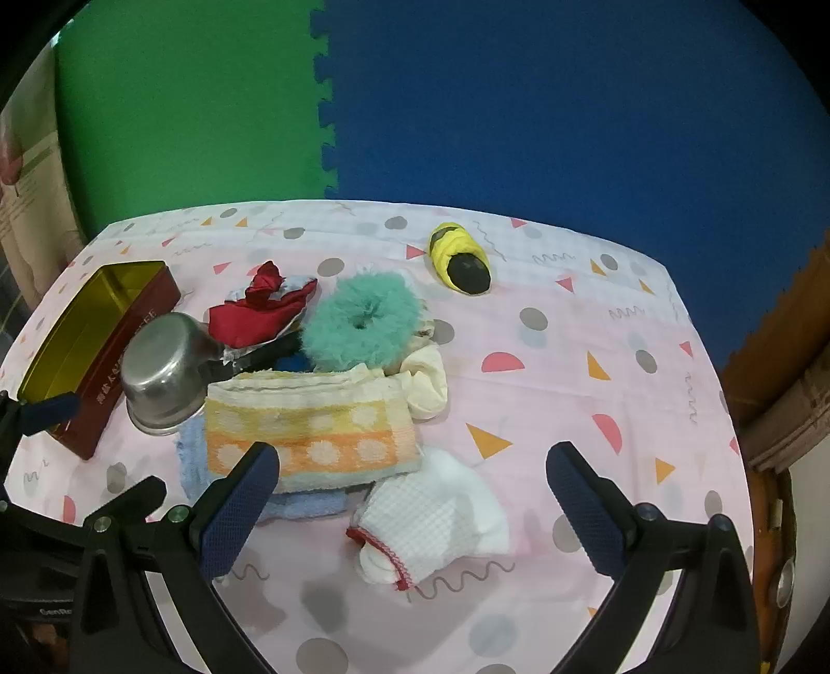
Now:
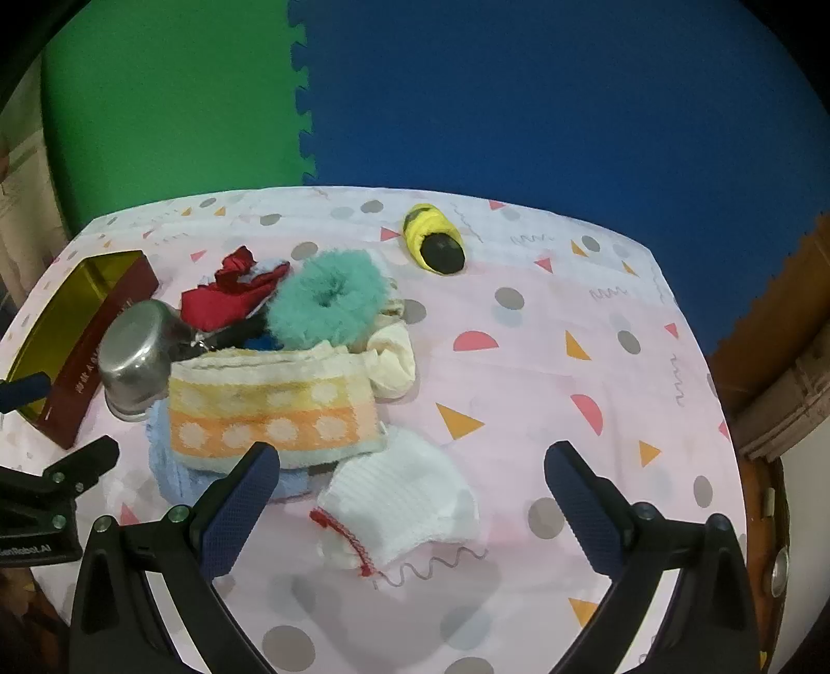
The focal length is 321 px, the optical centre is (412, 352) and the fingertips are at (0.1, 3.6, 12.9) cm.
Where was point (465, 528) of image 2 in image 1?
[495, 543]
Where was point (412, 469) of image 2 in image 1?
[446, 488]
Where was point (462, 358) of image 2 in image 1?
[490, 379]
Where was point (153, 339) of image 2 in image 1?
[180, 354]
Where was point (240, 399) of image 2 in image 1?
[282, 423]
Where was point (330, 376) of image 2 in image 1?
[369, 399]
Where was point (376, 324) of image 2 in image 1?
[409, 346]
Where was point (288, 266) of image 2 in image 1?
[315, 283]
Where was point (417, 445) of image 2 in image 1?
[451, 464]
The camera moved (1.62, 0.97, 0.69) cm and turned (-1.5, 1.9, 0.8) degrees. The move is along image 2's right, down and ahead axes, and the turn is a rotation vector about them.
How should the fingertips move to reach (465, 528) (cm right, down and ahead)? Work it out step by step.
In image 1: (495, 543)
Lens distortion: too large to triangulate
Depth by eye ≈ 16.1 cm
Right of the camera ≈ 3.0 cm
Down from the camera ≈ 10.0 cm
Offset = (right, down, depth) - fingertips = (3.0, 10.0, 16.1) - (0.1, 3.6, 12.9) = (2.9, 6.4, 3.2) cm
Would closing now pinch that exact spot? no
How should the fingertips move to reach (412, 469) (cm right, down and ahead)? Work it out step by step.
In image 1: (446, 488)
Lens distortion: too large to triangulate
Depth by eye ≈ 17.7 cm
Right of the camera ≈ 0.0 cm
Down from the camera ≈ 6.8 cm
Offset = (right, down, depth) - fingertips = (0.0, 6.8, 17.7) - (0.1, 3.6, 12.9) = (-0.1, 3.2, 4.8) cm
Would closing now pinch that exact spot? no
